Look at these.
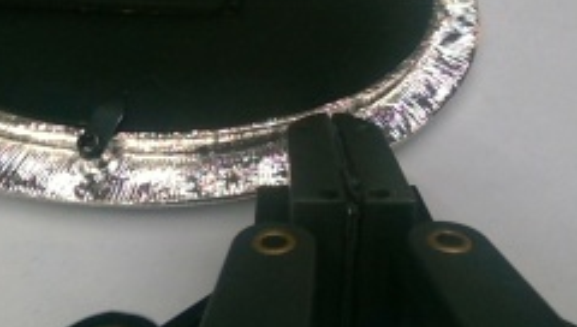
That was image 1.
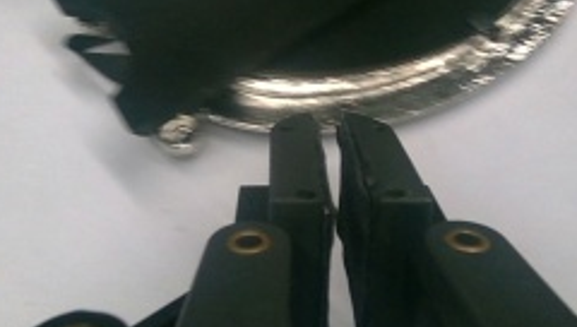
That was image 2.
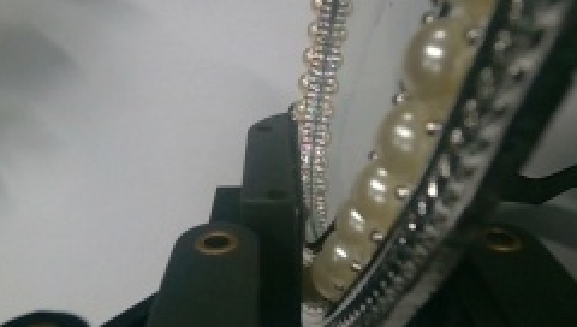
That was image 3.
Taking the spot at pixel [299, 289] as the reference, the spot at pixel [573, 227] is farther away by 6 cm.
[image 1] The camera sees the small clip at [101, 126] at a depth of 9 cm.
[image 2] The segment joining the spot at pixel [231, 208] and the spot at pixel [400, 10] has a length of 8 cm.
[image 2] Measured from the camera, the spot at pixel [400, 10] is 16 cm away.
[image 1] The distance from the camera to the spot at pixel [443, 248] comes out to 7 cm.
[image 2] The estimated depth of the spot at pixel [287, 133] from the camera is 9 cm.
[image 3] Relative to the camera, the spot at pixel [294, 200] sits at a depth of 8 cm.
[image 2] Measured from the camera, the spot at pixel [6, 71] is 16 cm away.
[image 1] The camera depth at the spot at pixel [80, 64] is 10 cm.
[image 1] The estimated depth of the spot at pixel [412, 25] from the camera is 12 cm.
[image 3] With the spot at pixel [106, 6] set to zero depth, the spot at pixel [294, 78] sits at -6 cm.
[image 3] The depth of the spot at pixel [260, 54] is 21 cm.
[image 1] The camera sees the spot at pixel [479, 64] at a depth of 13 cm.
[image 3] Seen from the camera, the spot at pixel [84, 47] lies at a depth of 24 cm.
